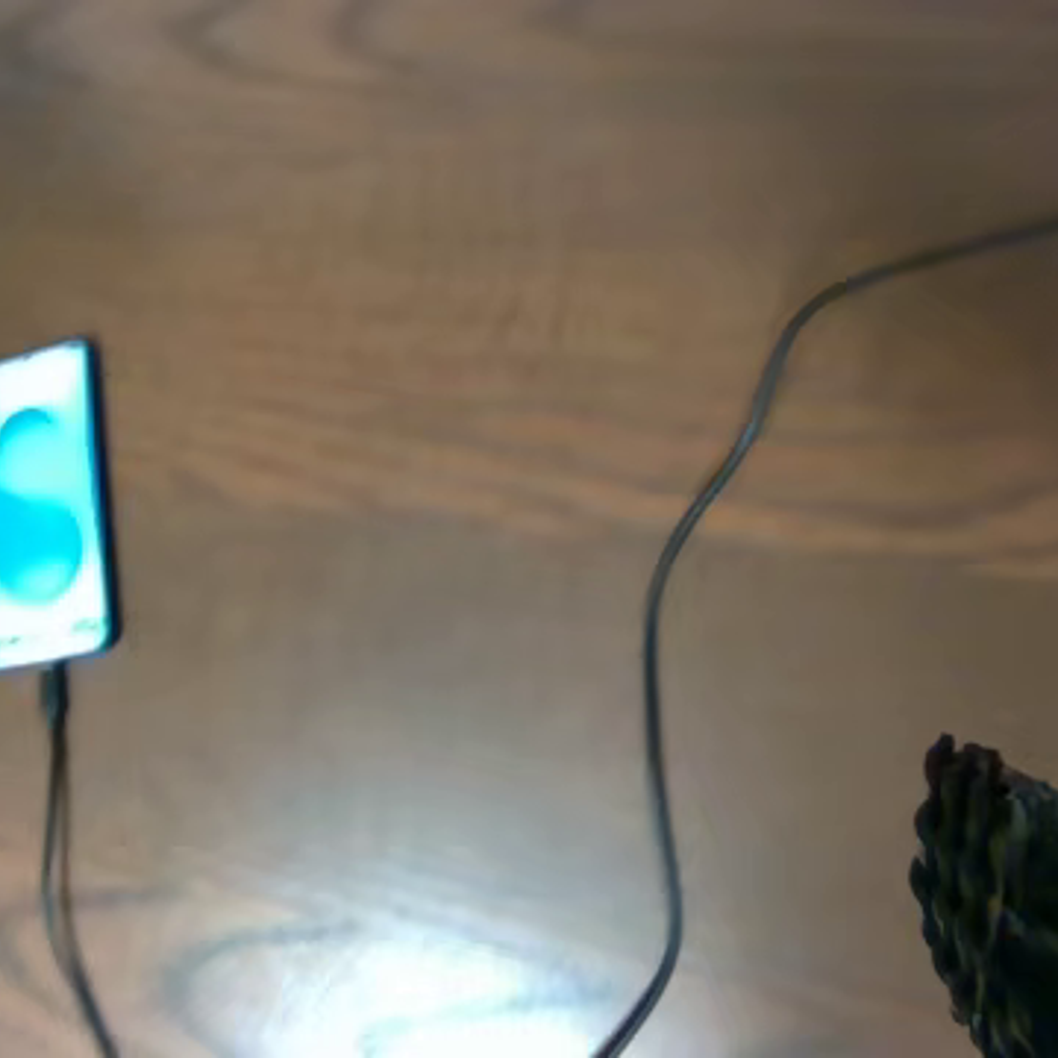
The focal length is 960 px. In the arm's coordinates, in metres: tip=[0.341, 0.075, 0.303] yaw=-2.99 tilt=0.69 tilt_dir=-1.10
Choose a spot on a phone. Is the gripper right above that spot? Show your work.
Phone: at (33, 395)
Where the gripper would land: (606, 771)
Gap right in the picture: about -0.279 m
Gap up in the picture: about 0.181 m
Picture right, in the arm's axes = (cos(yaw), sin(yaw)) = (cos(-2.99), sin(-2.99)) = (-0.989, -0.151)
Picture up, in the arm's axes = (-sin(yaw), cos(yaw)) = (0.151, -0.989)
Move = gap right * picture right + gap up * picture up = -0.279 * (-0.989, -0.151) + 0.181 * (0.151, -0.989) = (0.303, -0.137) m
Goal = tip + move = (0.341, 0.075) + (0.303, -0.137) = (0.644, -0.062) m
Distance to move = sqrt(0.303^2 + (-0.137)^2) = 0.333 m
Lined up (within 0.02 m)? 0.333 >= 0.02, so no
